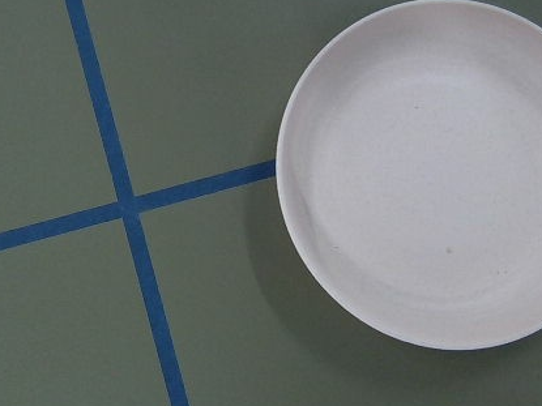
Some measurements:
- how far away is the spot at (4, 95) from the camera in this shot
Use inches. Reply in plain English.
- The range from the camera to the spot at (4, 95) is 14.0 in.
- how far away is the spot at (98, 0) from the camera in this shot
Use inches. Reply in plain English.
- The range from the camera to the spot at (98, 0) is 14.4 in.
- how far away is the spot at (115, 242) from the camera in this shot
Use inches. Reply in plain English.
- The range from the camera to the spot at (115, 242) is 14.0 in.
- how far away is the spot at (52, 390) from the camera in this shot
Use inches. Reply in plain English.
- The range from the camera to the spot at (52, 390) is 13.5 in.
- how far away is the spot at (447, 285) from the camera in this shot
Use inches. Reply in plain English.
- The range from the camera to the spot at (447, 285) is 14.4 in.
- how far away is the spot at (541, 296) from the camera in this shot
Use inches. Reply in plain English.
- The range from the camera to the spot at (541, 296) is 14.2 in.
